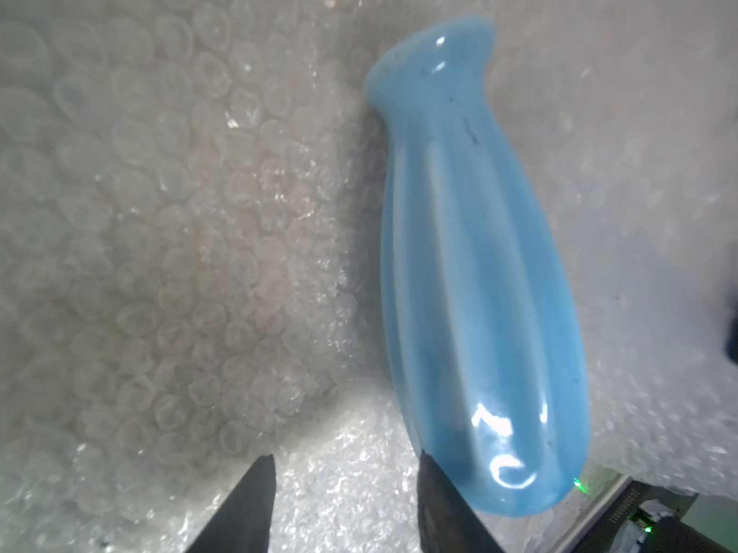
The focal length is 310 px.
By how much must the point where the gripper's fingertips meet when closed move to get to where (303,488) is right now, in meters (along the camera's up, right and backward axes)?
(-0.018, -0.018, -0.013)

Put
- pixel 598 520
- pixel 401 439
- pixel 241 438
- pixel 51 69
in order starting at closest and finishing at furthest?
pixel 51 69 < pixel 241 438 < pixel 401 439 < pixel 598 520

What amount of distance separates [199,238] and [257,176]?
0.076ft

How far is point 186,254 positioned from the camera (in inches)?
3.26

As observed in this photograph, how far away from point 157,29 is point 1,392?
0.298ft

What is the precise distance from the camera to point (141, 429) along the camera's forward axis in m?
0.082

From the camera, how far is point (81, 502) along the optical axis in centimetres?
7.8

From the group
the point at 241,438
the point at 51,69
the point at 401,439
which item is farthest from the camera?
the point at 401,439

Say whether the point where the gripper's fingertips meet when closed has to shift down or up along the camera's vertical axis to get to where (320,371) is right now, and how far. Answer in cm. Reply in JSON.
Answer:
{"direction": "up", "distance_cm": 2.2}

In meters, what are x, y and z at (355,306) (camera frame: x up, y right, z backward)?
(-0.010, -0.005, -0.108)

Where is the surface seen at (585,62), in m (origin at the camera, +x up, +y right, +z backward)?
(0.090, 0.097, -0.147)

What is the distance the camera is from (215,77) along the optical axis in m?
0.081

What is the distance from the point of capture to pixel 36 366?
0.232 ft

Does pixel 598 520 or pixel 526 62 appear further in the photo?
pixel 598 520

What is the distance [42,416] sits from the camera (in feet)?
0.237

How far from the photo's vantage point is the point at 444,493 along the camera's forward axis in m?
0.075

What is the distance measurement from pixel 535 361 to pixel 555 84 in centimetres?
11.9

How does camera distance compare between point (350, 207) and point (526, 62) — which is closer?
point (350, 207)

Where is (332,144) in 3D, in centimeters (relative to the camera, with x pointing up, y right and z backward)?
(3.9, -1.2, -9.8)

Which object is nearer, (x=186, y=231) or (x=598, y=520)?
(x=186, y=231)

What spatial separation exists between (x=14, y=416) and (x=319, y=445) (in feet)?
0.271

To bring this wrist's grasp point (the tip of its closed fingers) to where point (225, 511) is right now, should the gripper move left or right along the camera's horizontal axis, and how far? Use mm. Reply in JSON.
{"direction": "left", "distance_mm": 27}

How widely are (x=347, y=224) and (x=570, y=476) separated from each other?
9.5 cm

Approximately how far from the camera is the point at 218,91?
3.22 inches

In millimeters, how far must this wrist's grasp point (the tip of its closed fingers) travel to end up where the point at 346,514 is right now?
42

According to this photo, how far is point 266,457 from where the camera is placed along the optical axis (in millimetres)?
87

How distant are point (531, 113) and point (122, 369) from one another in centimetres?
17.0
